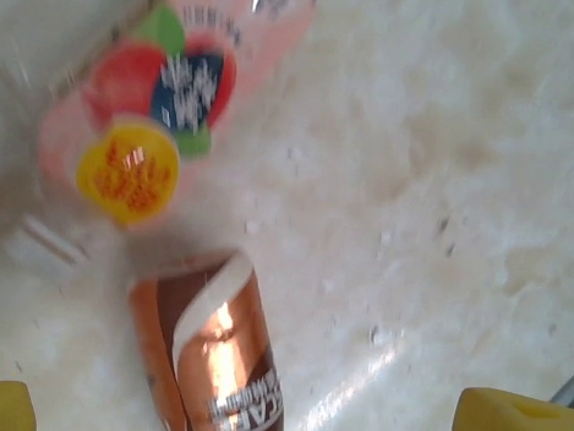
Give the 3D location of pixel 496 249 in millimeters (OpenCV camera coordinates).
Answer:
(132, 22, 317)

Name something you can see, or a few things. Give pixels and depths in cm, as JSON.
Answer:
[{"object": "brown-labelled bottle", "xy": [218, 401], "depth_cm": 19.2}, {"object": "pink bottle", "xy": [181, 71], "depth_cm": 20.6}]

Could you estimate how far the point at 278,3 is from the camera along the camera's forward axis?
0.231m

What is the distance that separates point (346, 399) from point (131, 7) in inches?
9.86

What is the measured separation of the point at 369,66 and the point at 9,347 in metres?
0.259

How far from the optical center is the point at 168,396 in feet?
0.644

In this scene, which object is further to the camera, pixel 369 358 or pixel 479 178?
pixel 479 178

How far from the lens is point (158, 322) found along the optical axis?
7.44 inches

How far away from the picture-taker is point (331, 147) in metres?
0.292

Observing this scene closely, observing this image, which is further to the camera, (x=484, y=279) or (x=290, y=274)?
(x=484, y=279)

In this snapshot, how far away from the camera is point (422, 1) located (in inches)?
13.03

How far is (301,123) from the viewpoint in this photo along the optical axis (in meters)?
0.289

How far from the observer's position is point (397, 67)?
316 millimetres

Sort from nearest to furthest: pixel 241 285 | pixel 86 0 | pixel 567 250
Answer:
1. pixel 241 285
2. pixel 86 0
3. pixel 567 250

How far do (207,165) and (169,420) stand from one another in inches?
5.25

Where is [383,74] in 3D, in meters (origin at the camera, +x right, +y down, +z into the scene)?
(0.060, -0.088, 0.312)

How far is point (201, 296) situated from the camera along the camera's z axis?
192 millimetres

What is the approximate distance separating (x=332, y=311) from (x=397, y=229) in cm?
6.5
